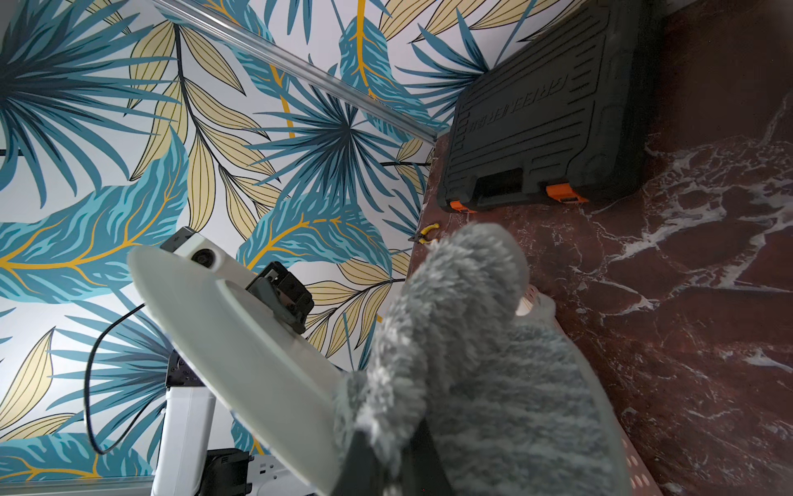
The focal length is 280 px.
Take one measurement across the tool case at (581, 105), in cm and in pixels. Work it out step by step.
Real span ≈ 36.7 cm
Edge pixels: (456, 105), (652, 105)
Span in pixels = 652 - 456 = 196 px
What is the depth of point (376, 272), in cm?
87.7
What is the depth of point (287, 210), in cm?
75.7
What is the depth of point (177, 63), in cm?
63.9
